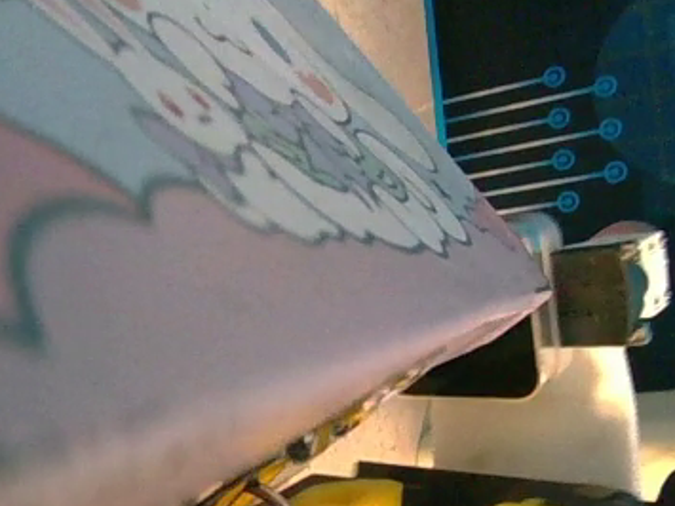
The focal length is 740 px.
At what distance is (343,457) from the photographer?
1.201 feet

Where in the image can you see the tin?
(25,158)

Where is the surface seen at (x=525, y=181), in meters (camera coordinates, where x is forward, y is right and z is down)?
(0.679, 0.162, -0.061)

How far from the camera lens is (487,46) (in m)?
0.709

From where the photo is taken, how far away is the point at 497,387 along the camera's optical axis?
18.2cm

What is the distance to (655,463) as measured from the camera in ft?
1.360

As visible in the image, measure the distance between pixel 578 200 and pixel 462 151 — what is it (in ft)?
0.367

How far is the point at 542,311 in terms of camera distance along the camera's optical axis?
0.178 m

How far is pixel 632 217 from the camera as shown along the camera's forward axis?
2.108ft

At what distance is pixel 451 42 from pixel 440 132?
9.6 cm

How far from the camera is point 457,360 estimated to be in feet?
0.612

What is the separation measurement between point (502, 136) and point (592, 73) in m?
0.086

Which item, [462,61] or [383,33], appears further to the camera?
[462,61]

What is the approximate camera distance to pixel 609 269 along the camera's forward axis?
0.179m

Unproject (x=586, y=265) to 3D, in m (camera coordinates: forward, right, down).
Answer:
(0.181, 0.058, 0.003)

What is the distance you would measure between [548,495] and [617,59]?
0.580m
